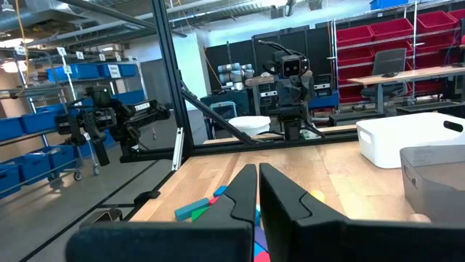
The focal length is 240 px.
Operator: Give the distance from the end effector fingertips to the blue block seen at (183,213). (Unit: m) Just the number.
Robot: 0.384
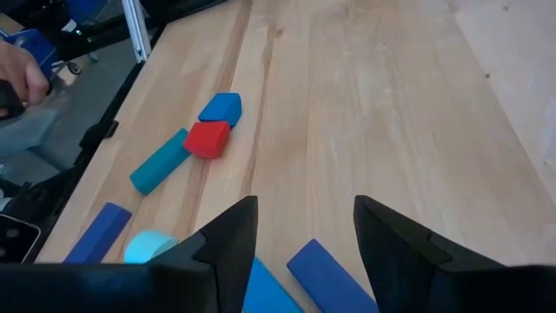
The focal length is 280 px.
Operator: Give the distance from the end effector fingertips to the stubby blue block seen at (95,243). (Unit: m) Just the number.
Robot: 0.222
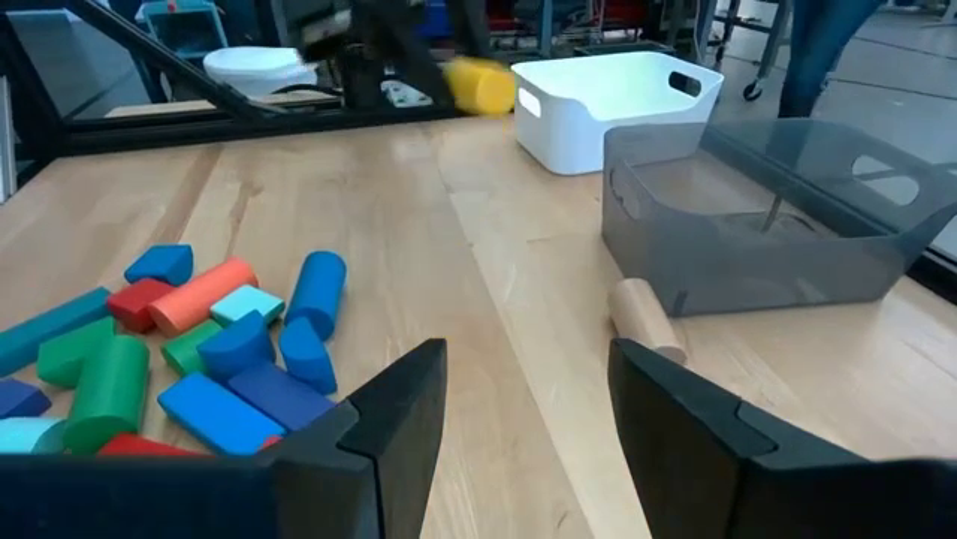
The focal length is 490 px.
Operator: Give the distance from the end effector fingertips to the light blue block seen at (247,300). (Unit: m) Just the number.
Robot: 0.263
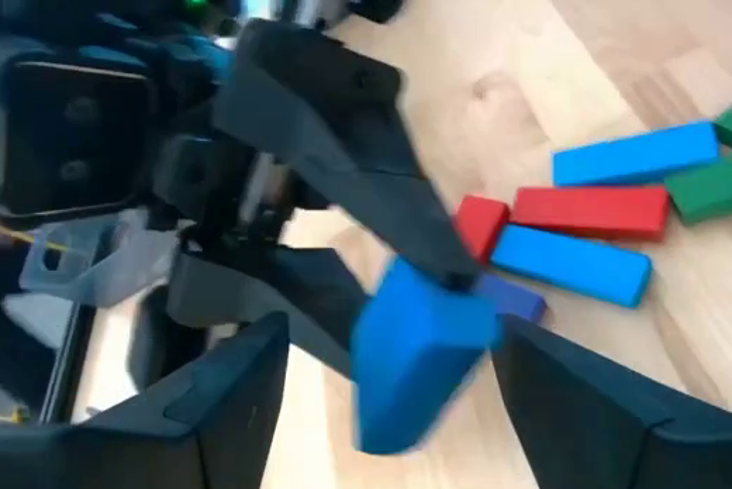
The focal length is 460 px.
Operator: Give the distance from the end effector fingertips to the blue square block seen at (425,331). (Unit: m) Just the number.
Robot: 0.029
